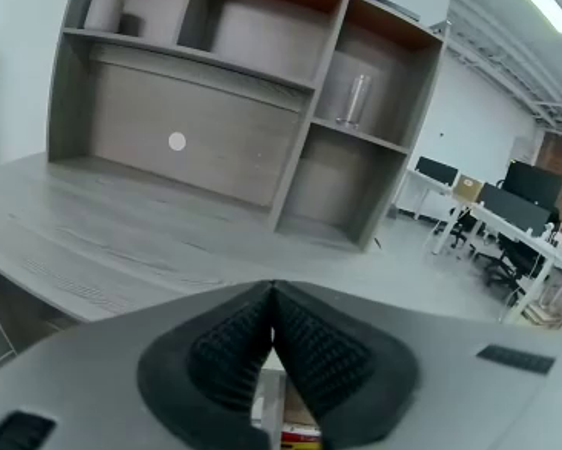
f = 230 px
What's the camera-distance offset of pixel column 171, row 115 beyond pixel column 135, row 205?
Approximately 7.6 cm.
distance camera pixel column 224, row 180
Estimated at 62.4 cm.
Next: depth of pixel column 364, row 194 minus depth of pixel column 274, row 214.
9.8 cm, approximately.
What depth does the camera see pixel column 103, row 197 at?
About 42.5 cm.
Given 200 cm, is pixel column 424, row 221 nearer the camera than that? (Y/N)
N
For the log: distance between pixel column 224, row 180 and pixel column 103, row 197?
My estimate is 31.1 cm.
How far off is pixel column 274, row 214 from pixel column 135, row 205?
approx 30.9 cm
